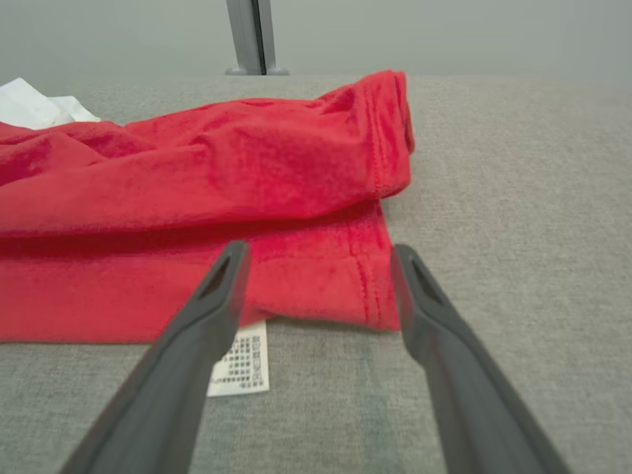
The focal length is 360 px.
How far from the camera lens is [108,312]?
0.493ft

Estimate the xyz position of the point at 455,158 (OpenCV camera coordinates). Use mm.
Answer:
(90, -51, 228)

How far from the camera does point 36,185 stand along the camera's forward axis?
0.500 feet

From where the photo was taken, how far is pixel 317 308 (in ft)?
0.472

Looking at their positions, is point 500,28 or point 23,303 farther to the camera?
point 500,28

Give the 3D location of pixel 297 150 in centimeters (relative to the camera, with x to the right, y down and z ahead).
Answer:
(-0.8, -3.9, 15.9)

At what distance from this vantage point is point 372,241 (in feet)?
0.563

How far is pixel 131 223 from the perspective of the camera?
155 millimetres

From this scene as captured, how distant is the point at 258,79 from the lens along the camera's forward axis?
33.3cm

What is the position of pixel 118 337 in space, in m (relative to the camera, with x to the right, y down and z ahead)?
(-0.080, 0.041, 0.146)

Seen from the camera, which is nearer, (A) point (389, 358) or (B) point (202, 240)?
(A) point (389, 358)

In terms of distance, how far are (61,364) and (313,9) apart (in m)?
0.559

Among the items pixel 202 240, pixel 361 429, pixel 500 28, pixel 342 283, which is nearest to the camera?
pixel 361 429

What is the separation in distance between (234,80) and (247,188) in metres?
0.220

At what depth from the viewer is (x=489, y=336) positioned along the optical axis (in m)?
0.149

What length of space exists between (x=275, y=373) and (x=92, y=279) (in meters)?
0.091

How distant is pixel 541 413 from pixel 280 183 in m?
0.139

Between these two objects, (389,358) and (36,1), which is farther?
(36,1)

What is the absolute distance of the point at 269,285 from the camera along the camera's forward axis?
15.0 centimetres

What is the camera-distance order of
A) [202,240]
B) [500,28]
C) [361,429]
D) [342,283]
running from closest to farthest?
[361,429] < [342,283] < [202,240] < [500,28]

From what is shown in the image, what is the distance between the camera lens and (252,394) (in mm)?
135

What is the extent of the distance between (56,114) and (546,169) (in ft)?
1.057

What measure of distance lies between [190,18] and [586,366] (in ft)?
2.093
